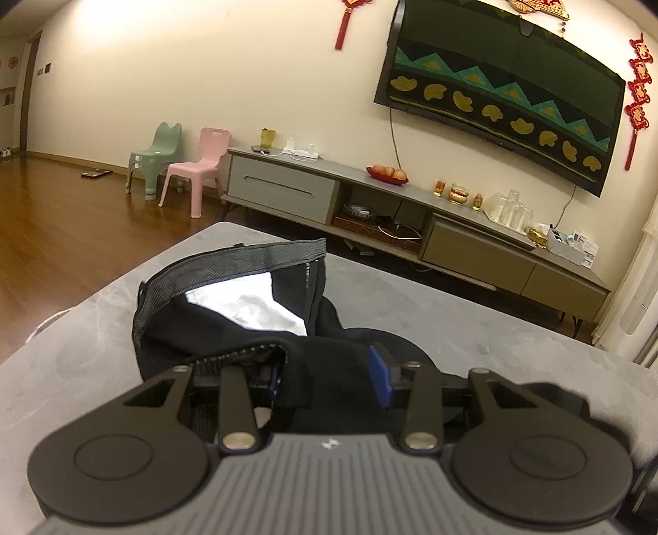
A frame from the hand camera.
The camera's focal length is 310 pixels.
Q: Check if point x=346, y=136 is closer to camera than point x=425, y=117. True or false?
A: false
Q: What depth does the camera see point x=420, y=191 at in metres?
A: 1.54
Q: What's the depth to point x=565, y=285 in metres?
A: 1.25
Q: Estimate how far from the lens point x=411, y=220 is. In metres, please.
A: 1.60
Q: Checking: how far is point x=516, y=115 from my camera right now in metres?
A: 1.20
